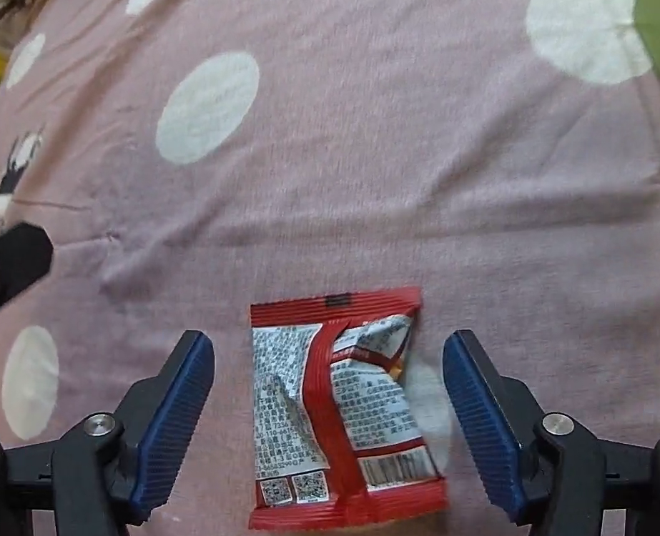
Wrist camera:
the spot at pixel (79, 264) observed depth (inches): 8.8
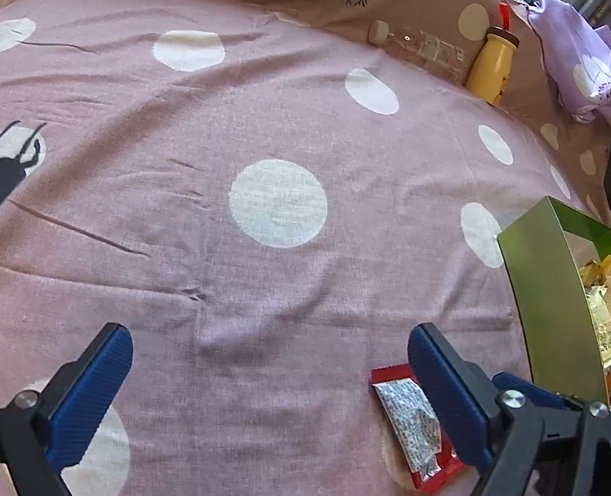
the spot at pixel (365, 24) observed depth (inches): 16.9
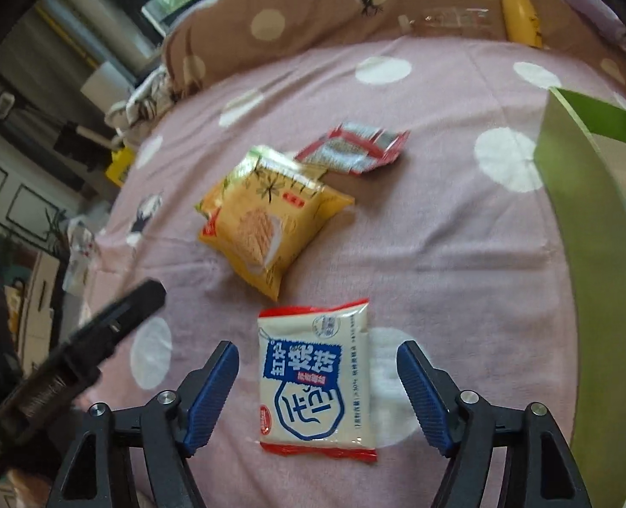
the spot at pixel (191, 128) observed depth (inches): 13.4
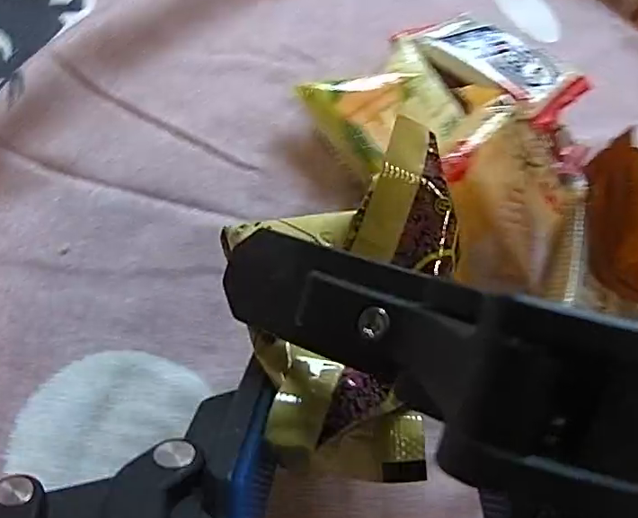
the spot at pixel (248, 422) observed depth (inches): 3.4
